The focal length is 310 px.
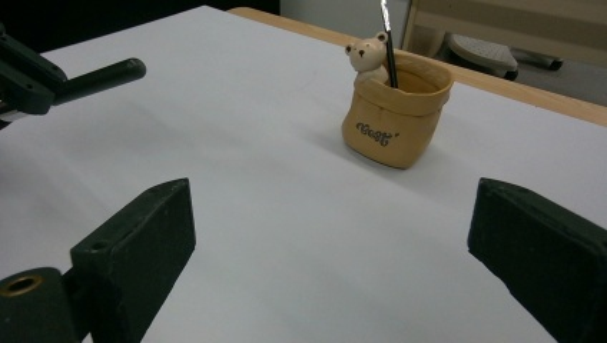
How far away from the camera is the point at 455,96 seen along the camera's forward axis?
0.376 m

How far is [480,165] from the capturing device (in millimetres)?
286

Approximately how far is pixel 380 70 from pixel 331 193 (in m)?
0.106

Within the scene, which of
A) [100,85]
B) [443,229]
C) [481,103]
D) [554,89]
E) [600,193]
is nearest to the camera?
[100,85]

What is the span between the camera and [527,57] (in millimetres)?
1754

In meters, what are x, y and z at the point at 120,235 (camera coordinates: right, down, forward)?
(-0.036, 0.013, 0.061)

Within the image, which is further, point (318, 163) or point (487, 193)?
point (318, 163)

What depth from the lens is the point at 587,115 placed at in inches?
14.94

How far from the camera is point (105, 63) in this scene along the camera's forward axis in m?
0.438

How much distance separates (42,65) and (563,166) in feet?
1.371

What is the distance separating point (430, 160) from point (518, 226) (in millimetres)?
223

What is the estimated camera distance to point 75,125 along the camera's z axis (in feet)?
1.083

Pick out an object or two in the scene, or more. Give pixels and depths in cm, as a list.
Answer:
- cup (395, 113): 24.4 cm
- thin dark pen (391, 66): 27.3 cm

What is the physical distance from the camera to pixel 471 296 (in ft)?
0.643

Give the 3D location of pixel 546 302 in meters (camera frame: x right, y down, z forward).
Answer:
(0.056, 0.030, 0.071)

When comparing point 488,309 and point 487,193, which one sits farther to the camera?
point 488,309

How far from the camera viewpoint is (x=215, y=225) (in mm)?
237

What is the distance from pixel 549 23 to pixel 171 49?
1.317 metres
